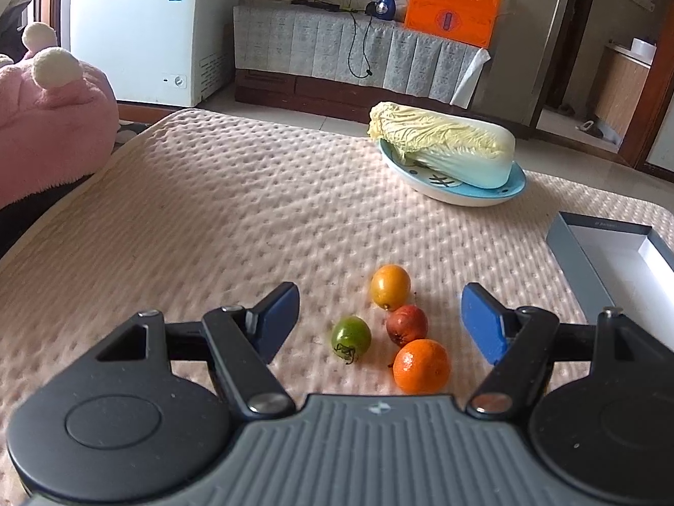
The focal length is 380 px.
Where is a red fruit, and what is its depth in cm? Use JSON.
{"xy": [406, 325], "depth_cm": 25.6}
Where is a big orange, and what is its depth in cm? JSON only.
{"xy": [421, 366], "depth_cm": 22.0}
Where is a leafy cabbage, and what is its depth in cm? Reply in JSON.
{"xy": [443, 142], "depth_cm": 46.1}
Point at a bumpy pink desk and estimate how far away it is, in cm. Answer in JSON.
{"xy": [205, 208], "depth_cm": 35.3}
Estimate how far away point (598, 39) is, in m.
2.897
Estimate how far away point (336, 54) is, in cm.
165.7
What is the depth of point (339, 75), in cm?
170.8
